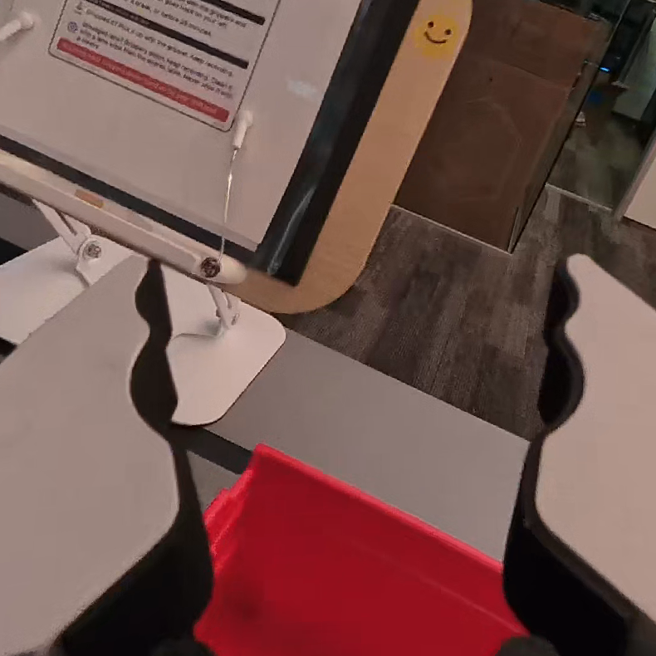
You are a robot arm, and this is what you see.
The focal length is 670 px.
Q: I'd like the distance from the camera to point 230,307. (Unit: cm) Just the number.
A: 53.6
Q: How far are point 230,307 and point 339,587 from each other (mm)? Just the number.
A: 253
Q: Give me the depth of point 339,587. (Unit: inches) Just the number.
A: 13.8
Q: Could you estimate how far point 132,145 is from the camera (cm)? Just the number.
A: 40.5
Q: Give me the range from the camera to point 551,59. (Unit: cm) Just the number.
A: 241.5
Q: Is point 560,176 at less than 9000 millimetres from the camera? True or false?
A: True.
